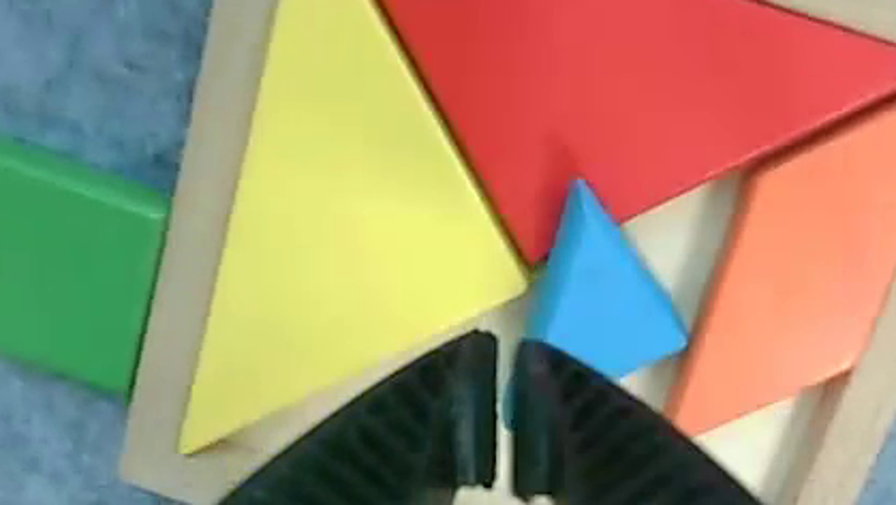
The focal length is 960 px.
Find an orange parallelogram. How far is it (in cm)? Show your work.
Location: (826, 247)
Edges: (737, 215), (893, 280)
Size in pixels = sqrt((893 - 737)^2 + (280 - 215)^2) = 169 px
Real size: about 2.6 cm
Distance from the camera = focal length * real size / size in pixels = 960 * 2.6 / 169 = 14.8 cm
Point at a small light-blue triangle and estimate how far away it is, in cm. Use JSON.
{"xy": [601, 287], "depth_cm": 14.4}
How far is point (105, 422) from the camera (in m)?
0.17
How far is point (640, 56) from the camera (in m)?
0.14
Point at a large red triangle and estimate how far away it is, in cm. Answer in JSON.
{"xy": [601, 63], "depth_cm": 14.0}
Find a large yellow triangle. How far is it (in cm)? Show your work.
Location: (332, 202)
Edges: (240, 172), (501, 231)
Size in pixels = sqrt((501 - 240)^2 + (231 - 172)^2) = 268 px
Real size: about 4.1 cm
Distance from the camera = focal length * real size / size in pixels = 960 * 4.1 / 268 = 14.7 cm
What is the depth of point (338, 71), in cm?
14.3
